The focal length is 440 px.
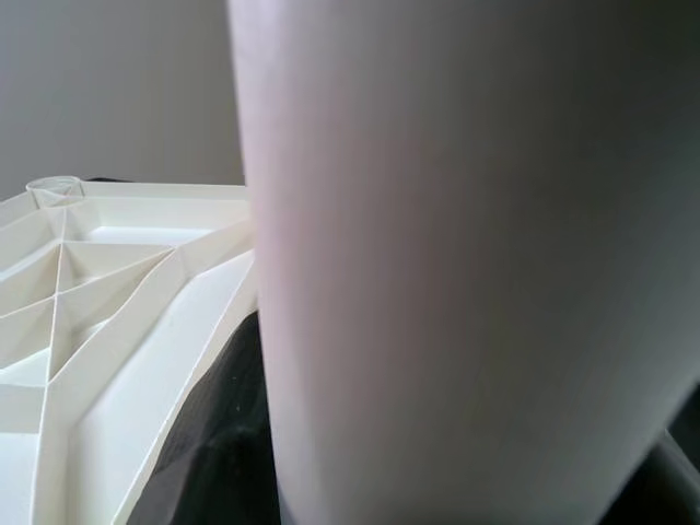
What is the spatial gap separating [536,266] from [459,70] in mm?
21

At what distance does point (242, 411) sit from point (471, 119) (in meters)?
0.047

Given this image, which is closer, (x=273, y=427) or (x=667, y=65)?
(x=667, y=65)

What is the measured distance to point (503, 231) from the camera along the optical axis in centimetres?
4.5

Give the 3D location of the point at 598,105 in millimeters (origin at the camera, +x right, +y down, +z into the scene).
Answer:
(23, -14, 40)

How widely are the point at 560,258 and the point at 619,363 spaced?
0.018 m

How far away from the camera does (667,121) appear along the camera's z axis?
0.133 ft

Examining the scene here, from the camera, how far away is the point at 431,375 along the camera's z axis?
0.169 ft

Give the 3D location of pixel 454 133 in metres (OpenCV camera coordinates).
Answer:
(0.010, -0.012, 0.043)

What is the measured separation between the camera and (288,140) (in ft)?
0.164

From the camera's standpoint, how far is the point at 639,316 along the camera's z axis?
0.050 metres

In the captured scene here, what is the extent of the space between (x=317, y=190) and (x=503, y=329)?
0.085 feet

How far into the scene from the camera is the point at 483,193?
0.044 m

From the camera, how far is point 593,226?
4.4 centimetres

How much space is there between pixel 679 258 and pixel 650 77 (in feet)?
0.063

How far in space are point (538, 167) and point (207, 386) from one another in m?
0.053

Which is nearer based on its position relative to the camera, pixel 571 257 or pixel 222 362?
pixel 571 257

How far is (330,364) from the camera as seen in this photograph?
0.055 meters

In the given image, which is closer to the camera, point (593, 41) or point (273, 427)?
point (593, 41)

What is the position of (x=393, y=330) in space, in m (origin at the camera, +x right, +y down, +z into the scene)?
(0.005, 0.008, 0.051)

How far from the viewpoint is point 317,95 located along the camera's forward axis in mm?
46
